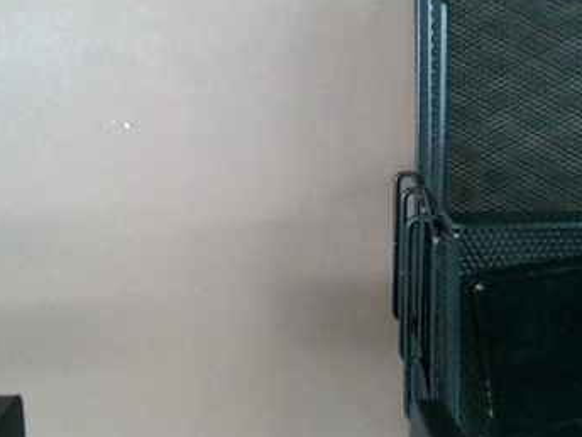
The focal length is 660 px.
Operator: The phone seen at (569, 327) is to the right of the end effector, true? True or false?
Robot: True.
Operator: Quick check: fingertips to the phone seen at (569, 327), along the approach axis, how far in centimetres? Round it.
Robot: 9
